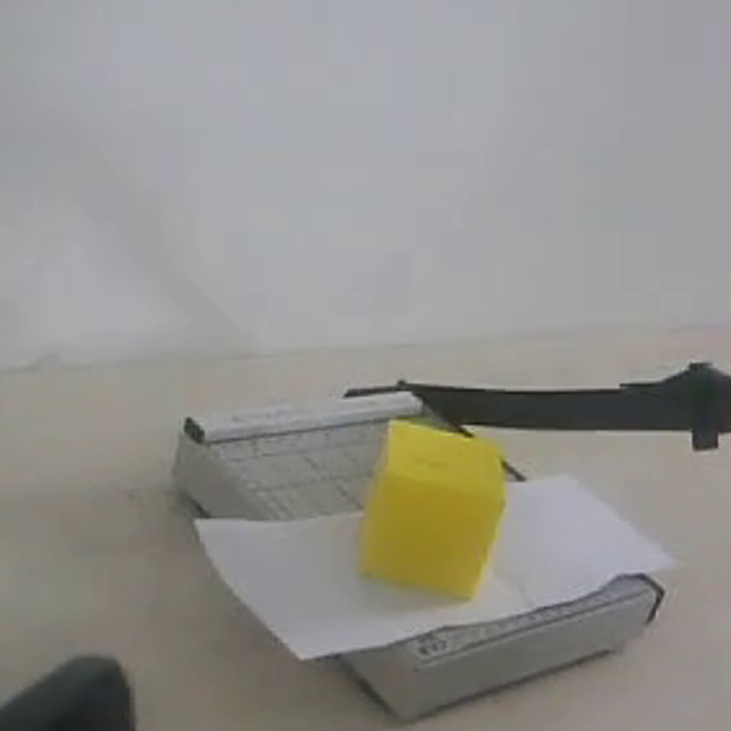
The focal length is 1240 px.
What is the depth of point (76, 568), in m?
0.633
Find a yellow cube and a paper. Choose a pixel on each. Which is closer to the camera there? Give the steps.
Yellow cube: pixel (439, 480), depth ≈ 61.0 cm
Paper: pixel (566, 545), depth ≈ 71.1 cm
Compare the depths: 61.0 < 71.1
Answer: yellow cube
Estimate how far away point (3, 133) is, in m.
0.694
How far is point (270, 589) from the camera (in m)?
0.596
